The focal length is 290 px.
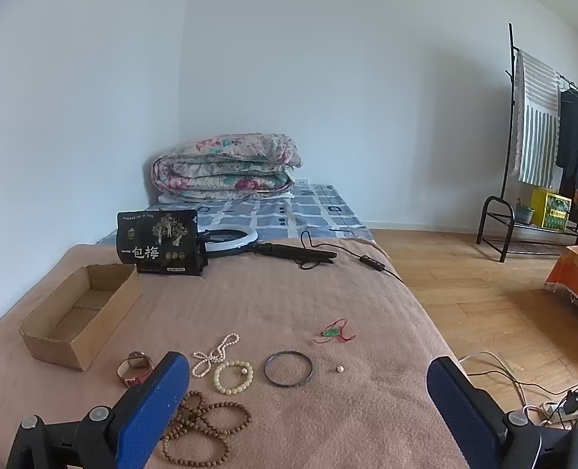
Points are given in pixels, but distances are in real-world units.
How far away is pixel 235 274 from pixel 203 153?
870 millimetres

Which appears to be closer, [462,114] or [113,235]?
[113,235]

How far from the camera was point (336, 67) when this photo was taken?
1640 mm

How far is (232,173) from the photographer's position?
138.7 centimetres

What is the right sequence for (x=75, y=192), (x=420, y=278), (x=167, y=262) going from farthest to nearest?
(x=420, y=278), (x=75, y=192), (x=167, y=262)

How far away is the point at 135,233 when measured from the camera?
2.121ft

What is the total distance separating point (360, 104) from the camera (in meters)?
1.724

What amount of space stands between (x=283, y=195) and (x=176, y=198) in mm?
551

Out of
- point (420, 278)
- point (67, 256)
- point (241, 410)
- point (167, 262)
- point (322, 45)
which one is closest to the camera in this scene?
point (241, 410)

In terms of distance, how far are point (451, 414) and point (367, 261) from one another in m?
0.648

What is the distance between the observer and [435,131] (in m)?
1.762

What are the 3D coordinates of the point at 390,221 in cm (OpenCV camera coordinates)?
(73.3, -10.6, 199.6)

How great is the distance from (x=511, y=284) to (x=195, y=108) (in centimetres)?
219.8

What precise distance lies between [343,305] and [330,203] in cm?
90.0

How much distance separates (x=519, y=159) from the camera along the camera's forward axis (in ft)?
4.581

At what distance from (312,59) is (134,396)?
6.452ft

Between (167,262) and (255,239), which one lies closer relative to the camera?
(167,262)

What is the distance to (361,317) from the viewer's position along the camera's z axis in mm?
494

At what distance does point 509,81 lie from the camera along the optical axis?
1.561 m

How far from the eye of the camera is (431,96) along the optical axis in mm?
1678

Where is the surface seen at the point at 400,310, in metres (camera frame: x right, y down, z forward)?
(0.215, 0.143, 0.510)

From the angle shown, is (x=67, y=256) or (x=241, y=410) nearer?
(x=241, y=410)

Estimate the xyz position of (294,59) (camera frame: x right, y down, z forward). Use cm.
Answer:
(2.0, -114.2, 162.2)
